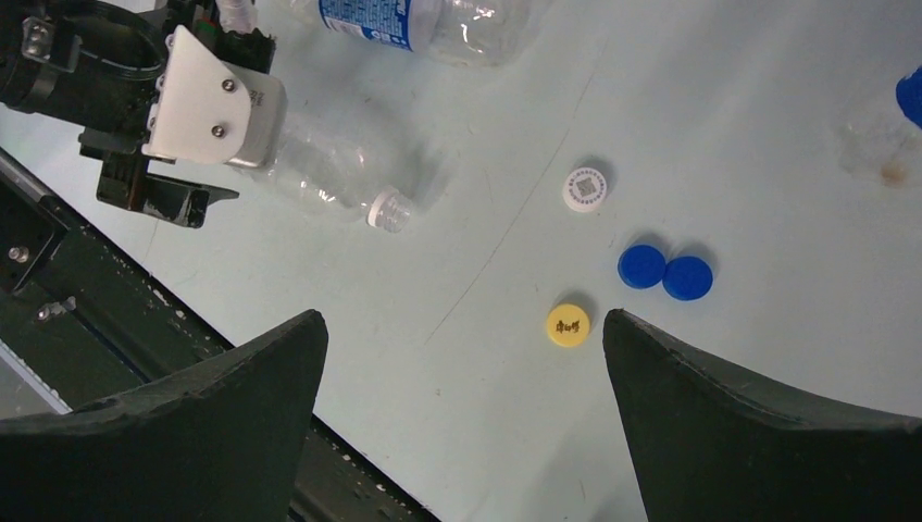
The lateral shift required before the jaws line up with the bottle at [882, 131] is 0.279 m right.
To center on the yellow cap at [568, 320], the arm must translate right.
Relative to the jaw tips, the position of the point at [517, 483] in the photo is lower.
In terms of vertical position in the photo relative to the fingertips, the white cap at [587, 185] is further up.
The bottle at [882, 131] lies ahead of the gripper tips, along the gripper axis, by 0.182 m.
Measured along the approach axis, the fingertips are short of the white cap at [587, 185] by 0.166 m.
